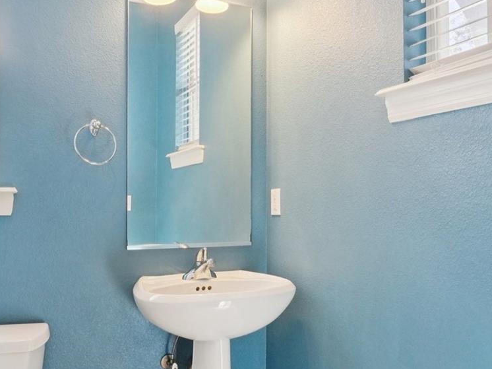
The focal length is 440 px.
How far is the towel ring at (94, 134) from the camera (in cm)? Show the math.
Opposite edges: (95, 118), (95, 166)
True size ≈ 18.7 cm
Apparent size = 166 - 118 = 48 px
Distance = focal length * true size / apparent size = 440 * 18.7 / 48 = 171.4 cm
